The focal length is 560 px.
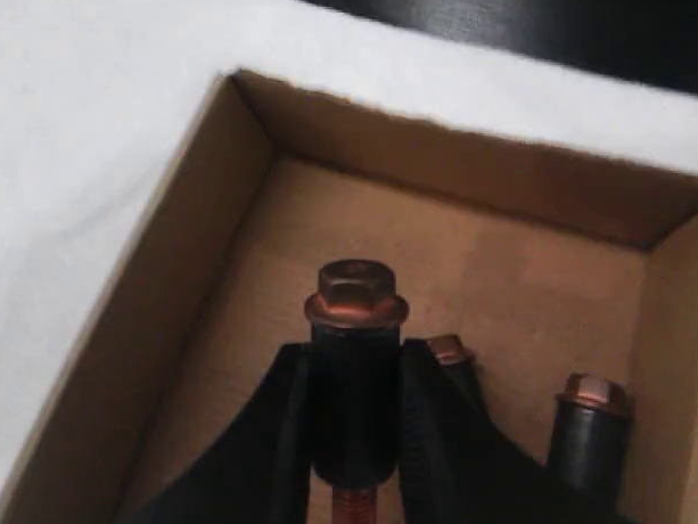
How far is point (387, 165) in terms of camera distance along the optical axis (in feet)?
0.64

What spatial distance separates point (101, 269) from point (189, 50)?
0.10 metres

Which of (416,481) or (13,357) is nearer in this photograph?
(416,481)

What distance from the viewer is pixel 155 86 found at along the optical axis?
9.13 inches

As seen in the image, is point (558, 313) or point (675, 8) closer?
point (558, 313)

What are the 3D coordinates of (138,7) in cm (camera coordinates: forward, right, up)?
(24.8, -9.4, 11.4)

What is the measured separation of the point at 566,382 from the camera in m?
0.18

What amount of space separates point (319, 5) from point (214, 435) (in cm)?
17.8

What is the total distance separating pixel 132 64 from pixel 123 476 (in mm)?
163

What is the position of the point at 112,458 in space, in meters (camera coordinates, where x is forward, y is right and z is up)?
(0.176, -0.072, -0.060)

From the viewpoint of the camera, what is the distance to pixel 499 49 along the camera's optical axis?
221 mm

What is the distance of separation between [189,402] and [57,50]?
0.17 metres

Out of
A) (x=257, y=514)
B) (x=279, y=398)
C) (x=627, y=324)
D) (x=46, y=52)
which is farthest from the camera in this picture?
(x=46, y=52)

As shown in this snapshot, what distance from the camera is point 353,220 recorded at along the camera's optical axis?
0.662 feet

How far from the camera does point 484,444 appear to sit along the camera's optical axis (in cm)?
8.5

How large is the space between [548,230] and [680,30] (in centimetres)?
10.2

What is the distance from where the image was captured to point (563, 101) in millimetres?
208

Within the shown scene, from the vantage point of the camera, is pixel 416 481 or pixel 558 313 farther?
pixel 558 313

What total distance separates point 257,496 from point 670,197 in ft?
0.46

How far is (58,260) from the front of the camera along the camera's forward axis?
0.21m

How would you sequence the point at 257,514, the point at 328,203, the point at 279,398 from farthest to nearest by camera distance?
1. the point at 328,203
2. the point at 279,398
3. the point at 257,514

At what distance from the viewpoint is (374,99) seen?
0.22m

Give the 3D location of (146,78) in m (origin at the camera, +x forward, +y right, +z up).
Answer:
(0.234, -0.085, 0.077)
